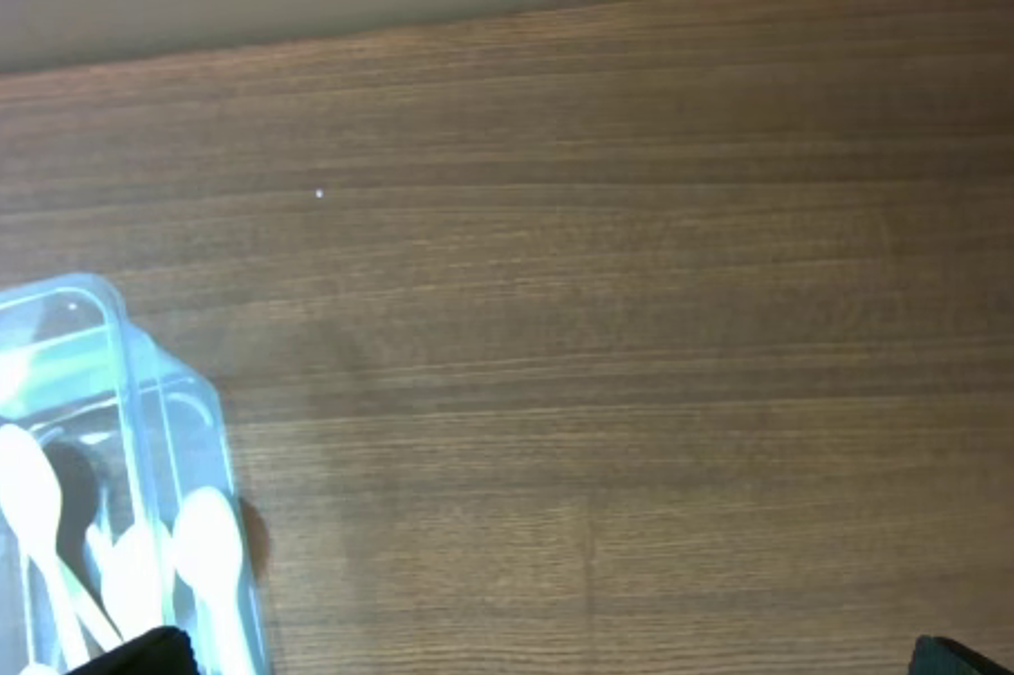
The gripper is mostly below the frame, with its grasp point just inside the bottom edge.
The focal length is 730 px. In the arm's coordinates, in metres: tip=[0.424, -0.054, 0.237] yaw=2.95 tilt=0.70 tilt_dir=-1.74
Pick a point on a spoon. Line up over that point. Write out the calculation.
Spoon: at (205, 530)
Spot straight below the gripper: (562, 623)
Gap right in the image ≈ -0.169 m
Gap up in the image ≈ 0.041 m
Image right, in the arm's axes = (cos(yaw), sin(yaw)) = (cos(2.95), sin(2.95)) = (-0.982, 0.190)
Image up, in the arm's axes = (-sin(yaw), cos(yaw)) = (-0.190, -0.982)
Move = gap right × image right + gap up × image up = -0.169 × (-0.982, 0.190) + 0.041 × (-0.190, -0.982) = (0.158, -0.072) m
New position = tip + move = (0.424, -0.054) + (0.158, -0.072) = (0.582, -0.126) m
Length of the move = √(0.158² + (-0.072)²) = 0.174 m
Lined up already (within 0.02 m)? 0.174 ≥ 0.02, so no
